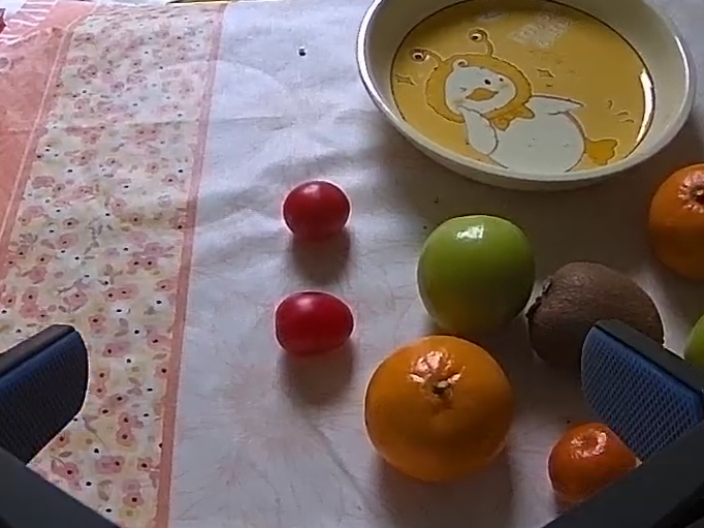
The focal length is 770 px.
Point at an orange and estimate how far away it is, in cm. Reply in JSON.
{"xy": [435, 402], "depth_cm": 29.1}
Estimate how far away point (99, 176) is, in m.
0.442
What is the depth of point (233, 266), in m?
0.397
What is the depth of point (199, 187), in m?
0.433
